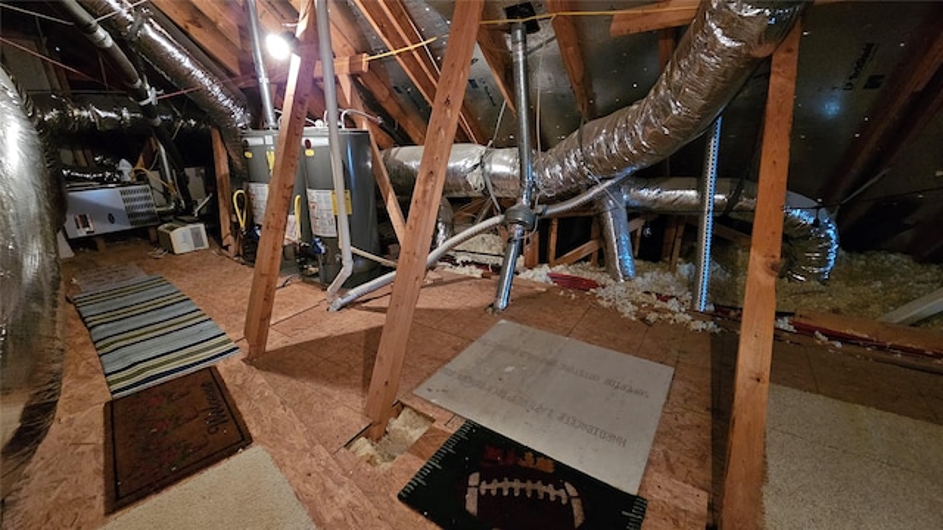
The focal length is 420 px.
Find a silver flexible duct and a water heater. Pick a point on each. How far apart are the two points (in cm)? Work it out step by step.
Silver flexible duct: at (741, 205), depth ≈ 300.7 cm
Water heater: at (321, 196), depth ≈ 310.8 cm
Offset in the image plane ≈ 306.5 cm
Depth offset = 310.8 - 300.7 = 10.1 cm
Distance = sqrt(offset in the image plane^2 + depth offset^2) = sqrt(306.5^2 + 10.1^2) = 306.7 cm
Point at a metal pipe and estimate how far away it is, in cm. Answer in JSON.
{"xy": [470, 234], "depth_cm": 298.3}
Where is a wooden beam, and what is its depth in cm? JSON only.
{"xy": [223, 193], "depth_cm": 402.9}
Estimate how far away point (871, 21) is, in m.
2.130
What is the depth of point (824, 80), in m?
2.437
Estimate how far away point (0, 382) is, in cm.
136.0
